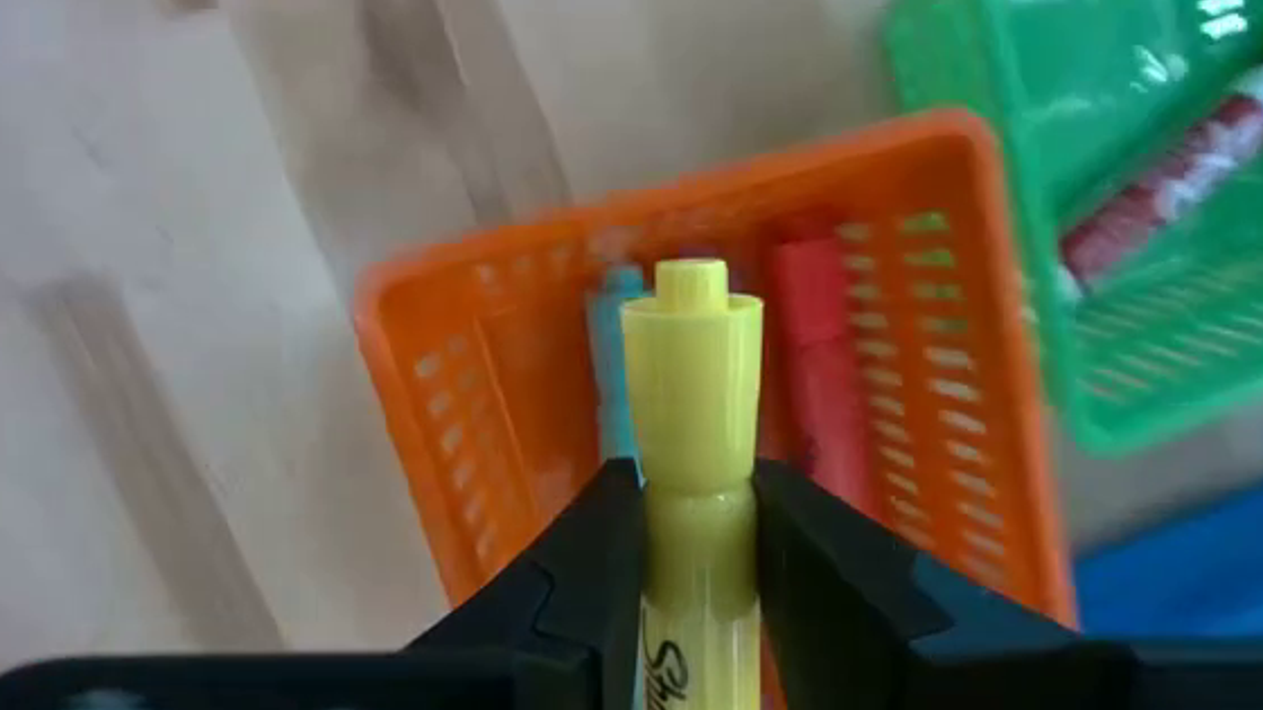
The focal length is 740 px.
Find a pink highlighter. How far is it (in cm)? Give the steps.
Pixel: (806, 258)
Edges: (787, 375), (855, 367)
Size in pixels = √((855 - 787)² + (375 - 367)²) = 68 px
True size ≈ 1.6 cm
Depth = focal length · true size / size in pixels = 740 · 1.6 / 68 = 17.4 cm
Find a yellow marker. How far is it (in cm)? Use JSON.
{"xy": [695, 325], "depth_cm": 8.8}
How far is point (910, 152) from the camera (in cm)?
12.8
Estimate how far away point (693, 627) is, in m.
0.092
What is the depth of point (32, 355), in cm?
16.0
